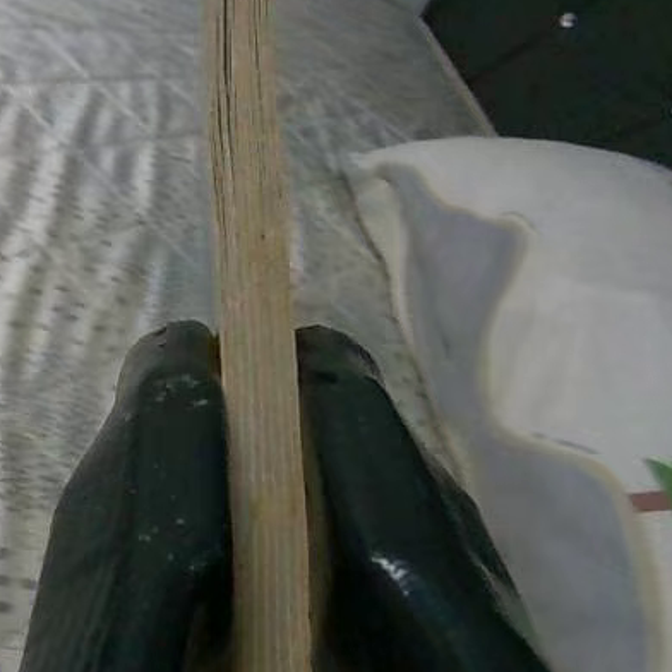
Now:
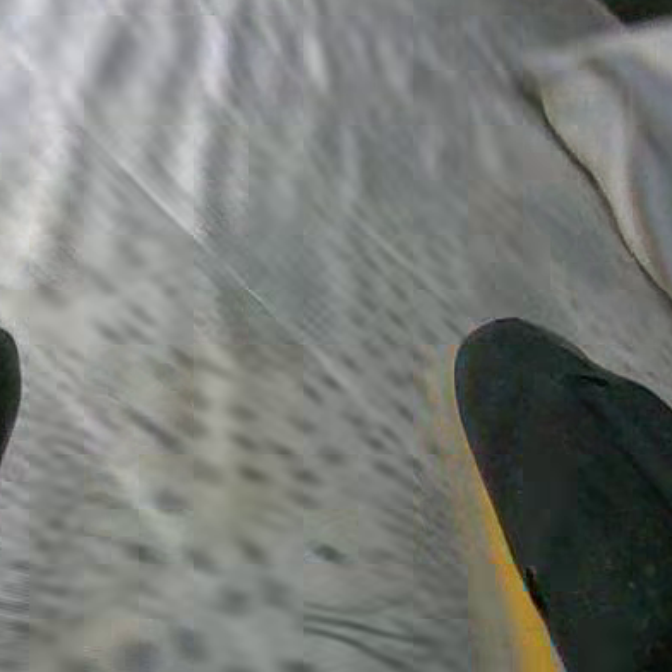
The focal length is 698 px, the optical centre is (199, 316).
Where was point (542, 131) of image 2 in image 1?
[352, 225]
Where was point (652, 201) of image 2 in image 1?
[416, 305]
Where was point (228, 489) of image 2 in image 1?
out of view
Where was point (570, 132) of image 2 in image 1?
[371, 230]
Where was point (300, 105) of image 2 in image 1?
[118, 231]
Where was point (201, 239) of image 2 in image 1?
out of view
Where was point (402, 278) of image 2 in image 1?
hidden
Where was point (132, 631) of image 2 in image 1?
out of view
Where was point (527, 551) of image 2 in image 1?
on the gripper
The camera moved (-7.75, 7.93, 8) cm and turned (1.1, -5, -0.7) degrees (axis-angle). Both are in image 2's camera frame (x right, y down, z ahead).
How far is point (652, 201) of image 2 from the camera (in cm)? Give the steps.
Match in image 1: (416, 305)
Lens distortion: small
Corrected for the turn = (416, 305) rotated by (-1.1, 5, 0.7) degrees = (485, 321)
Parallax in x = 485 − 652 = -167 px
Pixels from centre = 485 − 199 = 286 px
Depth = (focal length × move right − pixels from centre × move ahead) / parallax = (698 × (-7.75) − 286 × 8) / (-167) = (-5409.5 − 2288) / (-167) = -7697.5 / (-167) = 46.1 cm
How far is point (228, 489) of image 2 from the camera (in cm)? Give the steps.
Match in image 1: out of view, so can't triangulate
Depth ≈ 21.4 cm
